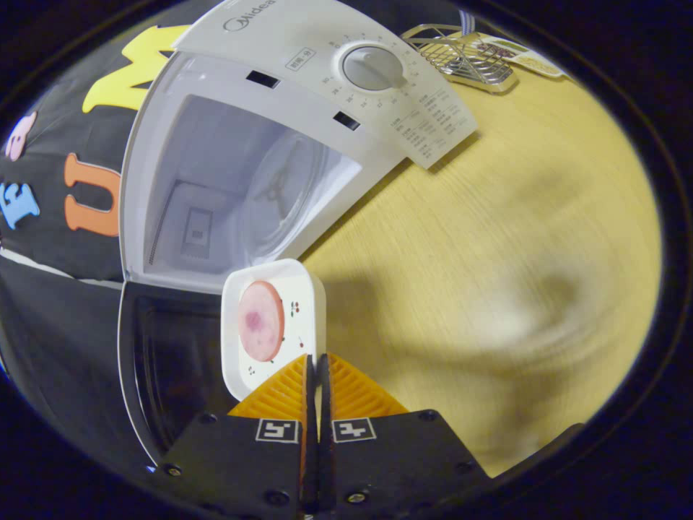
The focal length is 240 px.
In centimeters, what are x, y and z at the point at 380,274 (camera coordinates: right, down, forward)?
(3.4, 1.6, 23.4)

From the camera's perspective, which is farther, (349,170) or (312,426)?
(349,170)

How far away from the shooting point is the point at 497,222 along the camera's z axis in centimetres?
15.2

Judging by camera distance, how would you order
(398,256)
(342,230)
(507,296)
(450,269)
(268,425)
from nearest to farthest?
1. (268,425)
2. (507,296)
3. (450,269)
4. (398,256)
5. (342,230)

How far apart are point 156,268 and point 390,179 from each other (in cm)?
33.7

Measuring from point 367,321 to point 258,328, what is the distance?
0.110 m

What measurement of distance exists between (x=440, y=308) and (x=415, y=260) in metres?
0.054

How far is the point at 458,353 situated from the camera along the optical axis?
6.29 inches

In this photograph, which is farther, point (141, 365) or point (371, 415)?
point (141, 365)

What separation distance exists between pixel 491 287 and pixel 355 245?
16.1cm

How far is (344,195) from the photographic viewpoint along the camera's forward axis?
0.822ft

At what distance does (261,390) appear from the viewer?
0.091 metres

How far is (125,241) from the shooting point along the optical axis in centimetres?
16.2

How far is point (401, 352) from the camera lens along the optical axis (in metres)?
0.197

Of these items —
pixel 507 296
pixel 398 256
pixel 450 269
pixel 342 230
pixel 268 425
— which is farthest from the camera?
pixel 342 230

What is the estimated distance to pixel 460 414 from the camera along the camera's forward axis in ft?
0.447

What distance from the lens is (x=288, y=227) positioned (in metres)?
0.299

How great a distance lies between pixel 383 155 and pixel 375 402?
0.227 meters

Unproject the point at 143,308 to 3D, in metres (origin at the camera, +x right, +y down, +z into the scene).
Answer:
(-0.276, 0.077, 0.221)

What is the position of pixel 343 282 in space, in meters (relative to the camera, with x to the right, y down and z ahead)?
(-0.003, 0.029, 0.270)

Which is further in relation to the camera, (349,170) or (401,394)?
(349,170)

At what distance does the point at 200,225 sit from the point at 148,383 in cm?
32.0

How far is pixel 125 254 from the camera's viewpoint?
0.579 ft
